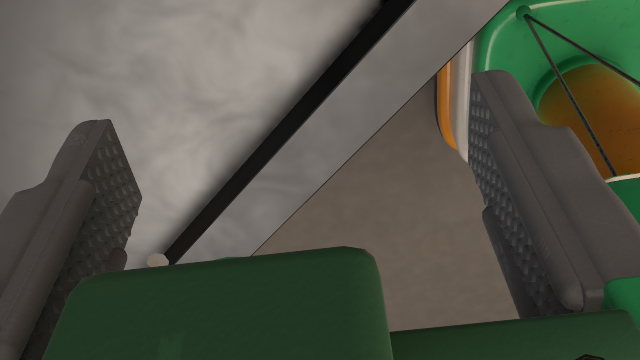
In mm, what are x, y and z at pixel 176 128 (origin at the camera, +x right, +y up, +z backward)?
(-118, 42, -467)

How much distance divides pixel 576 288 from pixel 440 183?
1.55 meters

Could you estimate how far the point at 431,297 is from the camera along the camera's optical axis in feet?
6.25

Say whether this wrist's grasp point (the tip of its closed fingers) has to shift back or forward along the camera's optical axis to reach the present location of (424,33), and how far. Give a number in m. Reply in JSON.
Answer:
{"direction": "forward", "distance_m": 0.221}

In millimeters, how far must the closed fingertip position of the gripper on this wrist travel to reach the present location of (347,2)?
274

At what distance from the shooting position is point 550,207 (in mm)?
103

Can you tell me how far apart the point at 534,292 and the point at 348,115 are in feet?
1.03

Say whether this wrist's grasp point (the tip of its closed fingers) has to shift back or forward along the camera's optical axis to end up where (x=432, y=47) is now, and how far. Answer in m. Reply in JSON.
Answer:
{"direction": "forward", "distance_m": 0.227}

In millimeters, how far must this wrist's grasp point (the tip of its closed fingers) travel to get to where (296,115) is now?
283

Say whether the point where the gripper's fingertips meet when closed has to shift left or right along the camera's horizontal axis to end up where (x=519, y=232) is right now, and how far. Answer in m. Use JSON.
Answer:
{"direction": "right", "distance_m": 0.048}

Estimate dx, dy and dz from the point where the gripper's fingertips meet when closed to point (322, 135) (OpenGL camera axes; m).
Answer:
(0.009, 0.022, -0.269)

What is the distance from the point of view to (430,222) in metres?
1.70

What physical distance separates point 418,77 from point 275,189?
5.66 inches

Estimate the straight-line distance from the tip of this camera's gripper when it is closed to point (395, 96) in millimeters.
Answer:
261

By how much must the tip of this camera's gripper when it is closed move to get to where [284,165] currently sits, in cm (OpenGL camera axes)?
(-2.1, 0.0, -28.5)

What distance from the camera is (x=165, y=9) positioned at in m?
0.41

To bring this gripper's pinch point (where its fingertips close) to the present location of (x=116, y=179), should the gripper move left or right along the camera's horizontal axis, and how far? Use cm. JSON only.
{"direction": "left", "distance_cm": 4.7}

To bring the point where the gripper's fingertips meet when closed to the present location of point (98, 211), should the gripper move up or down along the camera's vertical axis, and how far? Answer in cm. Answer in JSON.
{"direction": "down", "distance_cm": 1.9}

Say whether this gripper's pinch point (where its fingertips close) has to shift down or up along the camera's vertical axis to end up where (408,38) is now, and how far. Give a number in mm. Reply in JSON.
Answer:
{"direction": "up", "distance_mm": 83}

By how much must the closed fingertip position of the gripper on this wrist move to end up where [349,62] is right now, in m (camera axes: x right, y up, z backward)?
(0.028, 0.072, -0.245)
